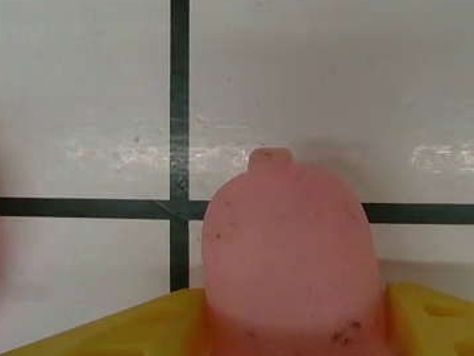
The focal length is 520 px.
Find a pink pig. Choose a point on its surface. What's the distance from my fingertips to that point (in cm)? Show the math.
Where the fingertips would meet: at (296, 315), depth ≈ 9.3 cm
Pink pig: at (302, 355), depth ≈ 7.9 cm
Ahead = object depth − fingertip depth = 7.9 − 9.3 = -1.4 cm
Right of the fingertips ≈ 0.0 cm
Down from the fingertips ≈ 0.1 cm
Total distance = √(ahead² + right² + down²) = √((-1.4)² + 0.0² + 0.1²) = 1.4 cm
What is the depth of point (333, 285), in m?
0.080
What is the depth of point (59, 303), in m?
0.108
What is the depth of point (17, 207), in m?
0.109
